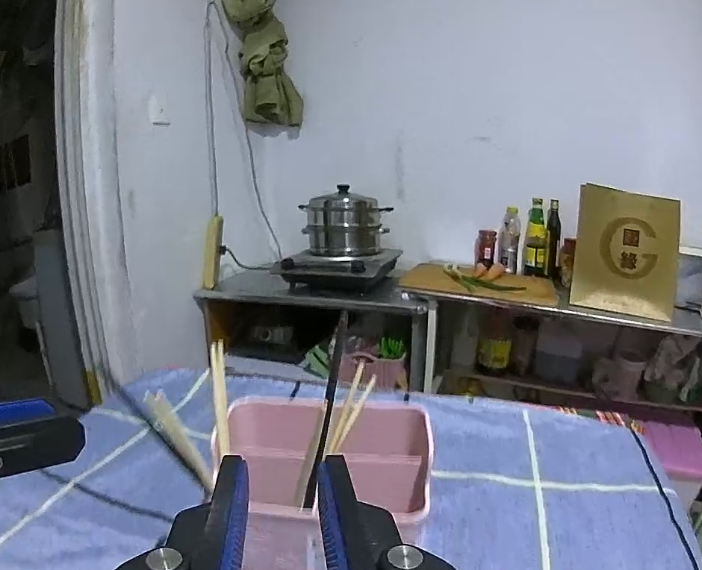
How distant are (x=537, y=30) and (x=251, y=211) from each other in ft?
4.18

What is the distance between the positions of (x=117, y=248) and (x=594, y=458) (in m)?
1.21

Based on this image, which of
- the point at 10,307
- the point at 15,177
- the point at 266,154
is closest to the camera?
the point at 266,154

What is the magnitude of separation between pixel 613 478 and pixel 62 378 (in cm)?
214.4

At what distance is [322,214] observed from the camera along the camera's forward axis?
1.42m

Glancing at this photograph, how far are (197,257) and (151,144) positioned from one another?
40.3cm

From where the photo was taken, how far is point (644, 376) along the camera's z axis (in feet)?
4.27

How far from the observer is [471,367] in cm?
152.3

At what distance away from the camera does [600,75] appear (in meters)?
1.31

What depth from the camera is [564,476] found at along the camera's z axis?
445 millimetres

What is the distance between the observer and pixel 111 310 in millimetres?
1182

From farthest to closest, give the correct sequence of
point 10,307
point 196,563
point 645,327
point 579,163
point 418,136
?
point 10,307 → point 418,136 → point 579,163 → point 645,327 → point 196,563

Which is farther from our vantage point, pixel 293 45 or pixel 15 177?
pixel 15 177

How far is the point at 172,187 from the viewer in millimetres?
1303

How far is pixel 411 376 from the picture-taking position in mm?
1283

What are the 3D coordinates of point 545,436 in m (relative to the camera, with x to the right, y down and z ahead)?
(0.253, 0.180, 0.525)

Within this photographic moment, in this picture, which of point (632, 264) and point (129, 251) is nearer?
point (632, 264)

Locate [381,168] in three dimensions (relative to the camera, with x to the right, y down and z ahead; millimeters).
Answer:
(119, -431, 1662)

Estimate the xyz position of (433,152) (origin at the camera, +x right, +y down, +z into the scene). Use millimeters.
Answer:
(302, -476, 1585)

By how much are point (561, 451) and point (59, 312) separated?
192.2 centimetres

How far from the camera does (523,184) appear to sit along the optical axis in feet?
4.89

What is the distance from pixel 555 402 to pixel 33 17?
125.74 inches

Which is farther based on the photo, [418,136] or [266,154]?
[266,154]
